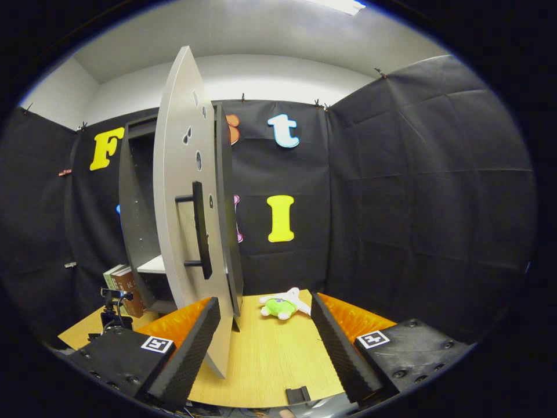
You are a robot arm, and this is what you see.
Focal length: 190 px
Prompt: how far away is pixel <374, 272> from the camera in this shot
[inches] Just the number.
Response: 32.0

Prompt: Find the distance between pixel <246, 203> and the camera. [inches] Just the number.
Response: 40.0

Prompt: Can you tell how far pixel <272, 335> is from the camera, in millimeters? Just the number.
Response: 543

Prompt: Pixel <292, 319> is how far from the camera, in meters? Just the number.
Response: 0.653

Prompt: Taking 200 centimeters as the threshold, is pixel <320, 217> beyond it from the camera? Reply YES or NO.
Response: NO

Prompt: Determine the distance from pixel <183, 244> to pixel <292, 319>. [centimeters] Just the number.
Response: 66.6

